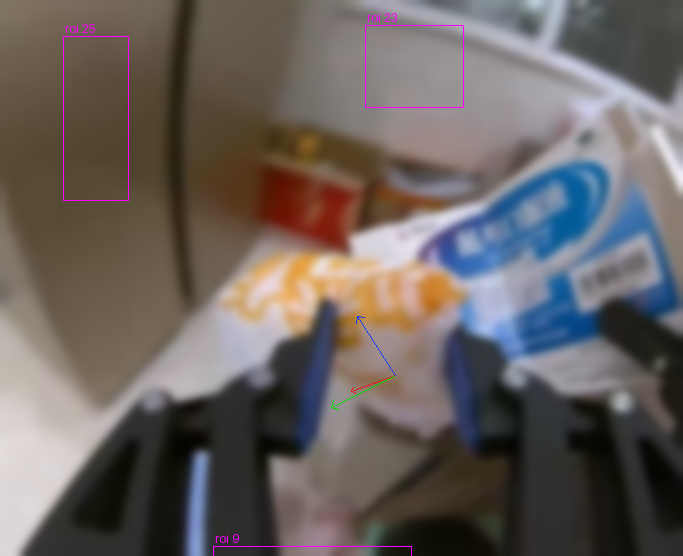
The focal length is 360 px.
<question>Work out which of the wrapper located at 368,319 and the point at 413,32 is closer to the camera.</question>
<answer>wrapper located at 368,319</answer>
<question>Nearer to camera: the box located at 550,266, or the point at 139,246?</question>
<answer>box located at 550,266</answer>
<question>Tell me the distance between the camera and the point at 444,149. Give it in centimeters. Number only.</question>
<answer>130.7</answer>
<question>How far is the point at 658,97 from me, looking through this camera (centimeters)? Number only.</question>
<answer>91.1</answer>
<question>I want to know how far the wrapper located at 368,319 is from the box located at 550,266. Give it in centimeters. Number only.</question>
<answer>13.1</answer>
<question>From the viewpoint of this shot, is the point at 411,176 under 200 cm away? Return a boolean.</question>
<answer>true</answer>
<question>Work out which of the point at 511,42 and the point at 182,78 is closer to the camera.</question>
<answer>point at 182,78</answer>
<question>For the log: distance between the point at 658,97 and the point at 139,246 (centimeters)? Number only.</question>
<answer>187.1</answer>
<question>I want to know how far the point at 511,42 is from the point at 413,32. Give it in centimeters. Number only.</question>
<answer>37.1</answer>
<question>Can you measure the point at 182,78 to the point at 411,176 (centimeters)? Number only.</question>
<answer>82.9</answer>
